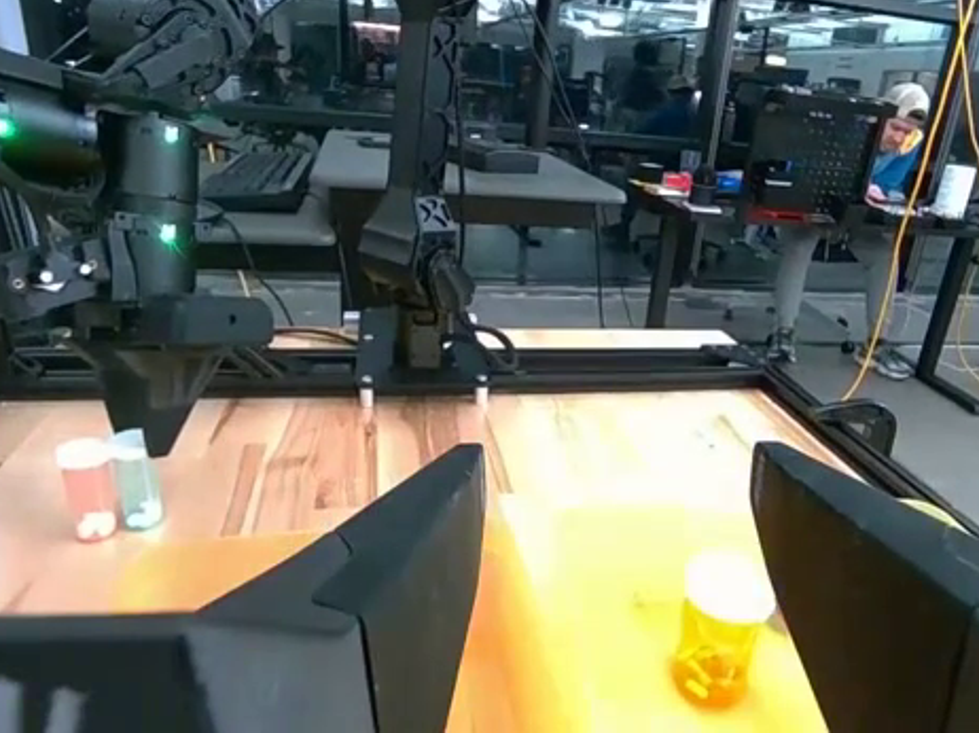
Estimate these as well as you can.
From the fingertips, the distance to the white round cap located at (730, 594) comes to 26.0 cm.
